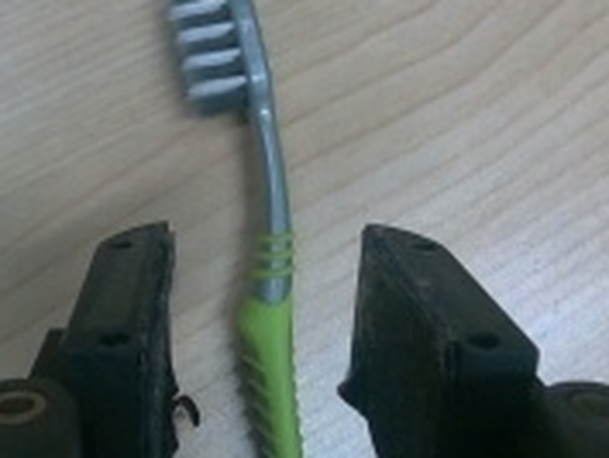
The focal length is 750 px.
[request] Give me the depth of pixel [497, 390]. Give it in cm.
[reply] I'd estimate 7.6 cm.
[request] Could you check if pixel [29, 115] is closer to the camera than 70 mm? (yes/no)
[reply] no
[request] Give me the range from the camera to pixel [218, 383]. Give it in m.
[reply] It's 0.156 m away.
